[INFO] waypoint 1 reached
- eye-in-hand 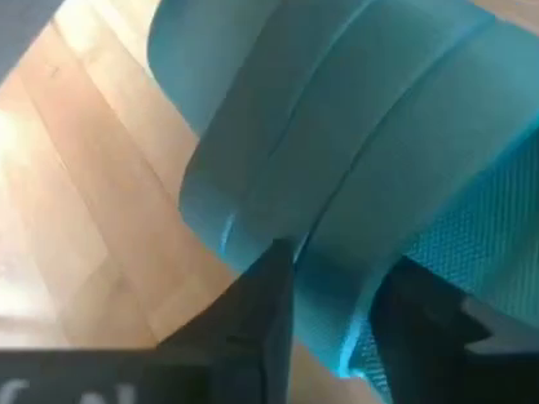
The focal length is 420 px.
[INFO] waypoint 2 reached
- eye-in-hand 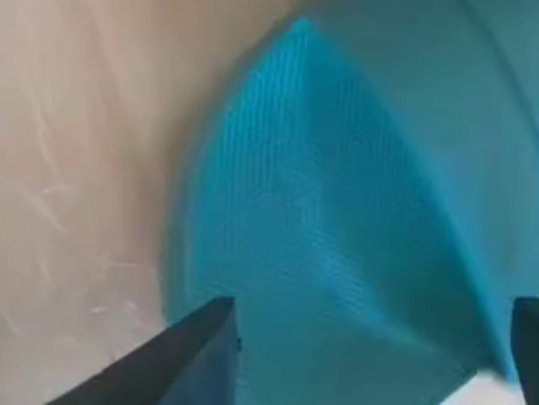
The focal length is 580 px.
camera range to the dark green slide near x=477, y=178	14.0 cm
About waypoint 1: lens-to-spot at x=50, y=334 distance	23.6 cm
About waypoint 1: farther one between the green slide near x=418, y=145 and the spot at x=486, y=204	the spot at x=486, y=204
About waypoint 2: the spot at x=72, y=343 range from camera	14.0 cm
